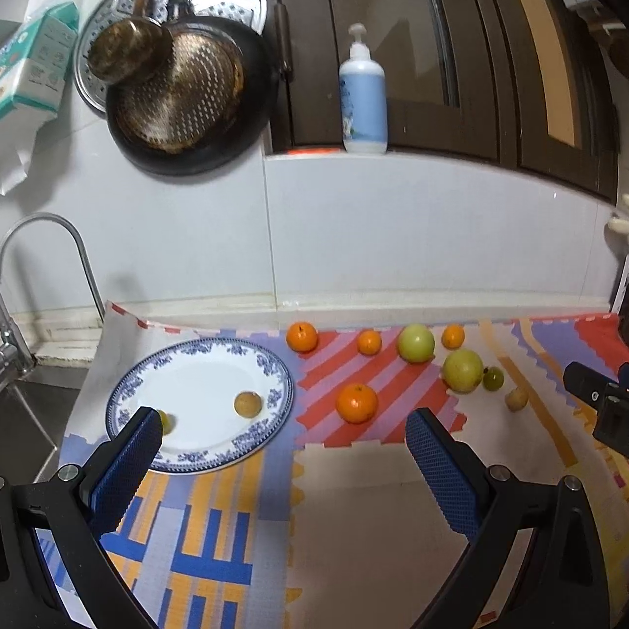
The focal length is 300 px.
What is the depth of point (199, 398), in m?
0.333
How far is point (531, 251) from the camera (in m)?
0.349
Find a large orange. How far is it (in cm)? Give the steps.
Location: (356, 402)
Edges: (356, 383), (356, 423)
Span in the image = 423 − 383 = 40 px
Actual span ≈ 3.9 cm
Depth = focal length × actual span / span in the image = 300 × 3.9 / 40 = 29.2 cm
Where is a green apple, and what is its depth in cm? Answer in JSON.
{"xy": [416, 339], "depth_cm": 34.6}
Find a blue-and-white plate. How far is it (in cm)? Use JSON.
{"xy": [195, 380], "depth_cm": 36.2}
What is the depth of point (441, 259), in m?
0.377
